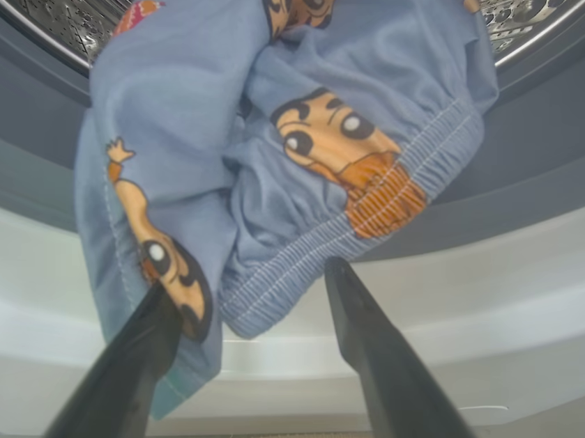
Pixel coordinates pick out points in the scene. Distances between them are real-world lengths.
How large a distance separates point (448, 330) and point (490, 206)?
0.076m

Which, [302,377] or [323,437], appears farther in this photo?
[323,437]

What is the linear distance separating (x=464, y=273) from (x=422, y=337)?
47mm

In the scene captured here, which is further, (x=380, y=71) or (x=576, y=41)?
(x=576, y=41)

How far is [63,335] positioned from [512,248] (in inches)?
7.62

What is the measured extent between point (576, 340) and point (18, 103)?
26.9cm

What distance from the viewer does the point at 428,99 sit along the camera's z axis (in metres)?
0.100

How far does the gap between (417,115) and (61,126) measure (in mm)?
129

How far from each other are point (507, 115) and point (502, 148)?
0.069ft

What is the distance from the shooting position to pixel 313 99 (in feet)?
0.319

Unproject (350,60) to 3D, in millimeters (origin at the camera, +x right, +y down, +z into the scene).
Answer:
(17, -46, 100)

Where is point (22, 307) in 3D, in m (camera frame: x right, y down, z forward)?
(-0.109, 0.036, 0.130)

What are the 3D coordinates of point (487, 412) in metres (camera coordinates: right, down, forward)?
(0.164, 0.164, 0.302)

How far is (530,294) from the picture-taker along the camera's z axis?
16.5 centimetres

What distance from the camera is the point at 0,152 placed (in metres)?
0.101

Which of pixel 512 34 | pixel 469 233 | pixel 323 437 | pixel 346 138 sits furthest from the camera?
pixel 323 437

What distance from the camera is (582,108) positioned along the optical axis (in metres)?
0.135

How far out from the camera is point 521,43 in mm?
168

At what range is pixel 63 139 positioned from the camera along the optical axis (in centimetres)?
12.1

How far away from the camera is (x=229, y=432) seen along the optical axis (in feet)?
0.784

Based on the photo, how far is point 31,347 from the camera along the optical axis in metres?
0.139

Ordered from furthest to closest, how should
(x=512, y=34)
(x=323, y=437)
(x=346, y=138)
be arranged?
(x=323, y=437), (x=512, y=34), (x=346, y=138)

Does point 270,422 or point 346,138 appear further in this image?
point 270,422
